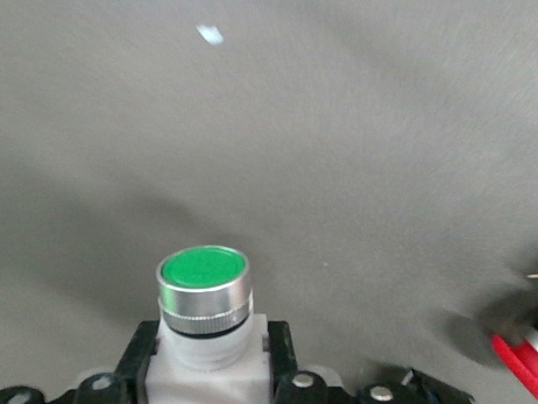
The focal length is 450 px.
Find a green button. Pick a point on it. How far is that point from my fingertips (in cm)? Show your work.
Where the fingertips would meet: pixel (215, 366), depth ≈ 16.4 cm
Green button: pixel (207, 266), depth ≈ 13.5 cm
Forward = object depth - fingertip depth = 13.5 - 16.4 = -2.9 cm
Right of the fingertips ≈ 0.0 cm
Down from the fingertips ≈ -4.1 cm
Total distance = √(forward² + right² + down²) = √((-2.9)² + 0.0² + (-4.1)²) = 5.0 cm
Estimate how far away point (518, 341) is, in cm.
17.4
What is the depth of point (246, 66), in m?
0.155
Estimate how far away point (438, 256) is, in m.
0.176
